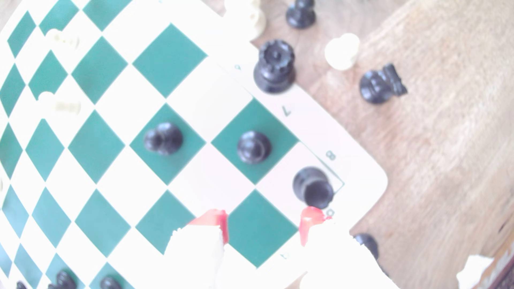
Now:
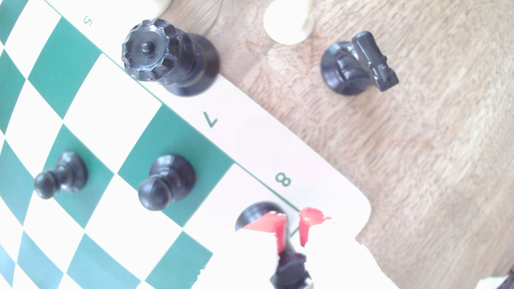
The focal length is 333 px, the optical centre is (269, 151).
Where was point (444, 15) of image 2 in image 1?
[441, 56]
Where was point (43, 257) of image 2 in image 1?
[115, 214]
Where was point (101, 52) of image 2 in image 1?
[207, 56]
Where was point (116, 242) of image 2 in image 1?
[198, 198]
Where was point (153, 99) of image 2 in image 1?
[246, 93]
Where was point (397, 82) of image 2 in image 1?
[406, 91]
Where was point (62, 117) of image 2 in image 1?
[165, 97]
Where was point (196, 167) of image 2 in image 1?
[271, 142]
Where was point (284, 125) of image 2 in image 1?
[334, 119]
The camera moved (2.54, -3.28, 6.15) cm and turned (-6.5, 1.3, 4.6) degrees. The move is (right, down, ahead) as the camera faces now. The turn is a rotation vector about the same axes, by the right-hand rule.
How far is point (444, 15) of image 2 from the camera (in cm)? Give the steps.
Match in image 1: (441, 56)
Lens distortion: too large to triangulate
Estimated depth ≈ 12.3 cm
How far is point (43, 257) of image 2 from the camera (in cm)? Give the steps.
Match in image 1: (115, 214)
Lens distortion: too large to triangulate
Estimated depth ≈ 13.3 cm
